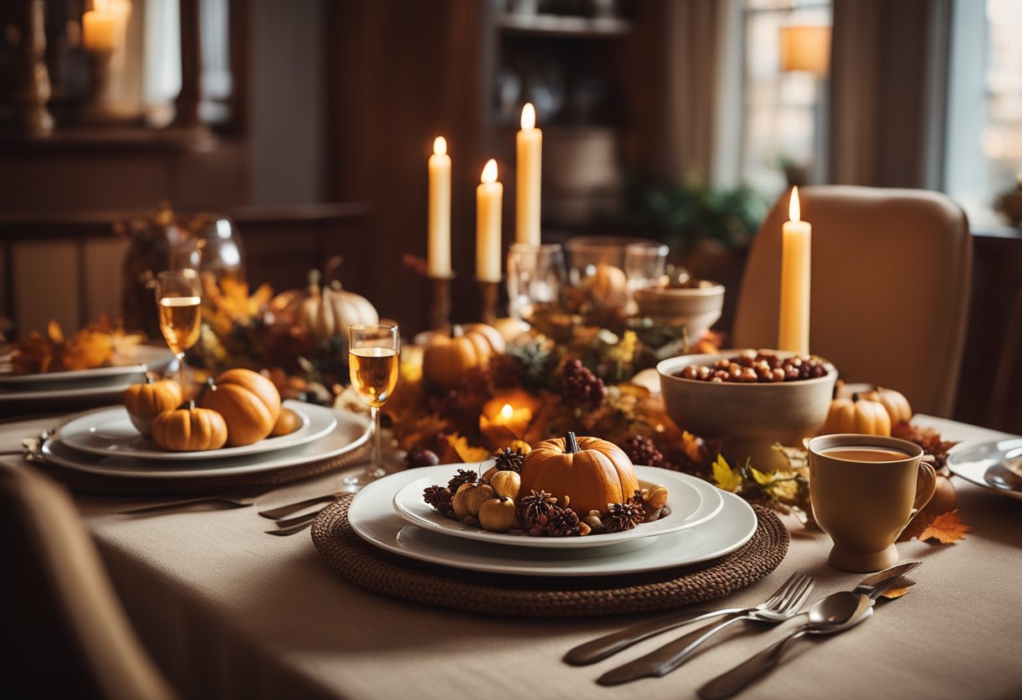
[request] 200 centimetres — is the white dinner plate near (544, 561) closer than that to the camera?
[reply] Yes
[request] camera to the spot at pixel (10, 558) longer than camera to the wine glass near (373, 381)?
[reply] No
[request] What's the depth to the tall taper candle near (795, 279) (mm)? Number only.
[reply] 1678
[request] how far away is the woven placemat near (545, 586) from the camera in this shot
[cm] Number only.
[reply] 128.8
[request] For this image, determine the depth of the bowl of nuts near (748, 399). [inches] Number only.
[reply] 60.5
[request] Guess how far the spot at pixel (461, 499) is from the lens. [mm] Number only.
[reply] 1341
